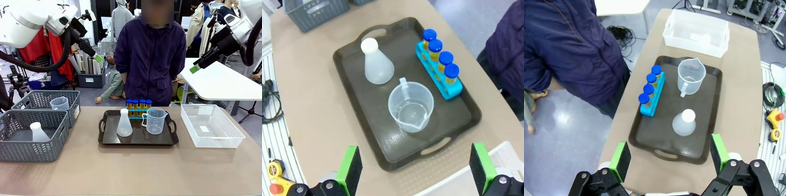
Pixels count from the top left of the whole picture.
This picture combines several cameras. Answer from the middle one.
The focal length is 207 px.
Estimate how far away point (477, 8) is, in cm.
185.8
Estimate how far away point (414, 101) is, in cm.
52.5
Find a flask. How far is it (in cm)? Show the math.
Pixel: (376, 63)
Opposite edges: (364, 62), (389, 58)
Apparent size = √((389 - 364)² + (62 - 58)²) = 25 px
Real size ≈ 6.4 cm
Depth = focal length × real size / apparent size = 207 × 6.4 / 25 = 53.0 cm
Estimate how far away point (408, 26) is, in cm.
64.2
